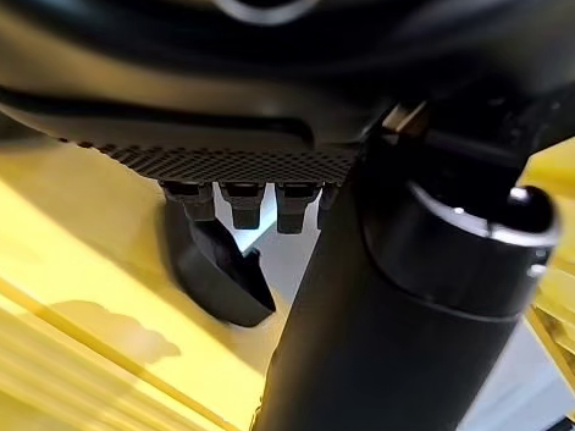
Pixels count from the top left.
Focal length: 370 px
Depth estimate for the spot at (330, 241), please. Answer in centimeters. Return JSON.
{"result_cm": 6.7}
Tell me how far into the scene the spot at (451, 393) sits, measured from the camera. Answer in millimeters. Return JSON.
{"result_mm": 63}
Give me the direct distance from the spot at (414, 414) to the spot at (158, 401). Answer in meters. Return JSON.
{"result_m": 0.216}
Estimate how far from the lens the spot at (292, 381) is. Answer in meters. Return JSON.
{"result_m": 0.074}
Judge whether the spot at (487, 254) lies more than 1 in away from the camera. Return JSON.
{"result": true}
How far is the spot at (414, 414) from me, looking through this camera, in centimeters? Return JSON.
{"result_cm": 6.5}
